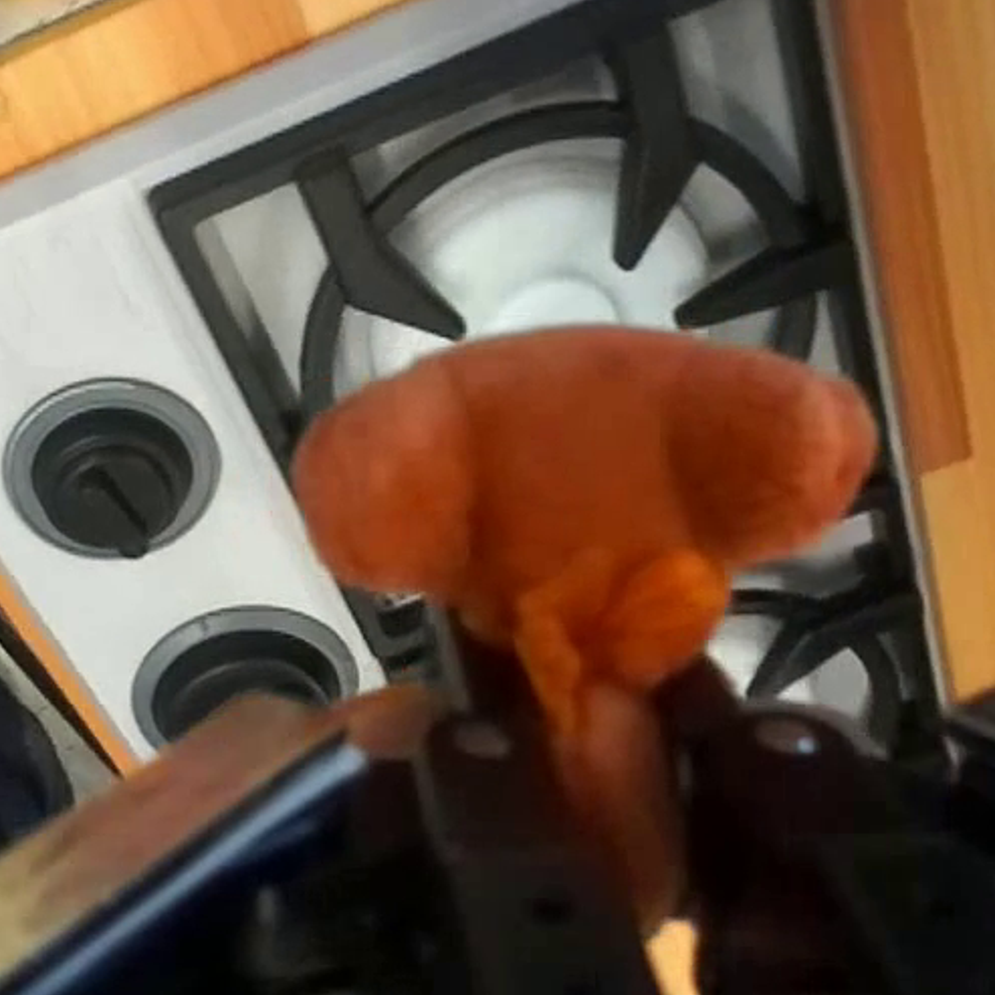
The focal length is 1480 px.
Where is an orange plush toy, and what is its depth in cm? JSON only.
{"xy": [547, 483], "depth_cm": 14.6}
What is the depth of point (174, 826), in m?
0.112
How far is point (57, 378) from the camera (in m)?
0.326
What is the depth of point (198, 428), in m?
0.338
